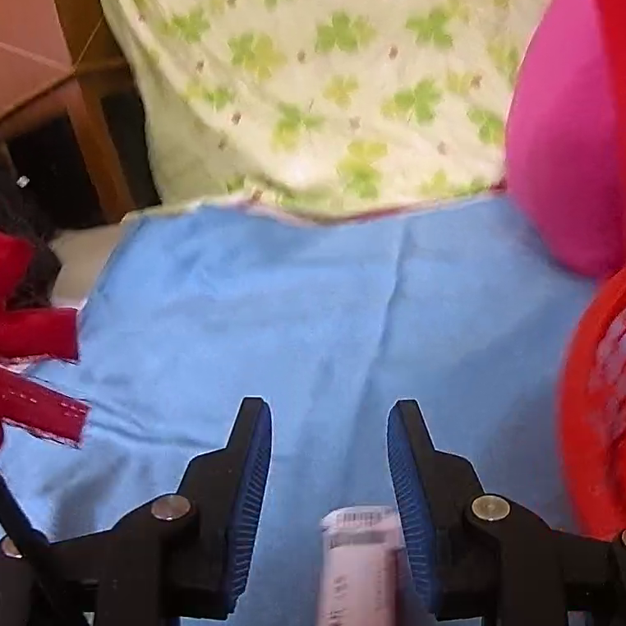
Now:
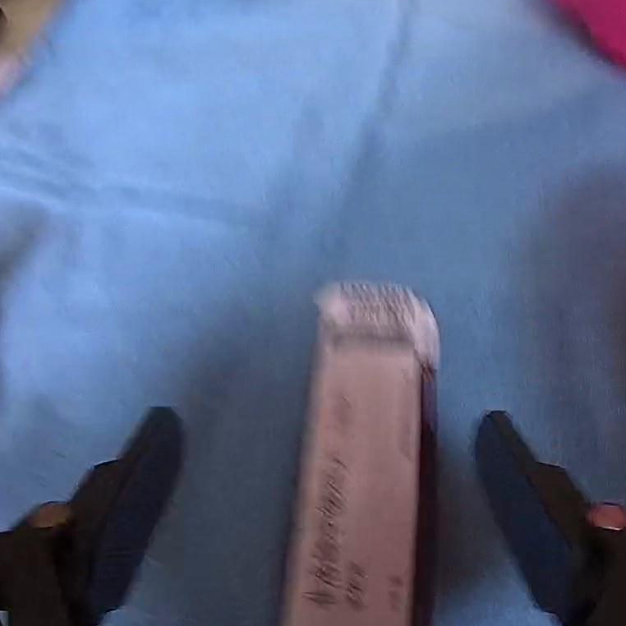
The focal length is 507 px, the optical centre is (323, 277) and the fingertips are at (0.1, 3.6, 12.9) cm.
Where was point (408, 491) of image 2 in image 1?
out of view
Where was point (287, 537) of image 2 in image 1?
out of view
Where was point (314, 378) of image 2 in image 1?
[322, 571]
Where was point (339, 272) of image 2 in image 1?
[347, 497]
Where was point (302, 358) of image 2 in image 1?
[316, 561]
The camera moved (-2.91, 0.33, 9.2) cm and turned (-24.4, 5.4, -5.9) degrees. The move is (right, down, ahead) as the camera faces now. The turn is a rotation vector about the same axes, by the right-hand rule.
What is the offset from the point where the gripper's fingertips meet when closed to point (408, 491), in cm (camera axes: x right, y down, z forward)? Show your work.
Match in image 1: out of view, so can't triangulate
Depth: about 12.8 cm
Right of the camera: about 2.3 cm
Down from the camera: about 5.8 cm
From the fingertips = (right, down, depth) - fingertips = (2.3, 5.8, 12.8) - (0.1, 3.6, 12.9) = (2.2, 2.2, -0.1) cm
Would closing now pinch that exact spot? no
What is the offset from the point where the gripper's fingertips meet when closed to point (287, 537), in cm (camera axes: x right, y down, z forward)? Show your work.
Match in image 1: out of view, so can't triangulate
Depth: about 15.6 cm
Right of the camera: about -1.3 cm
Down from the camera: about 8.9 cm
From the fingertips = (right, down, depth) - fingertips = (-1.3, 8.9, 15.6) - (0.1, 3.6, 12.9) = (-1.4, 5.3, 2.7) cm
Would closing now pinch that exact spot? no
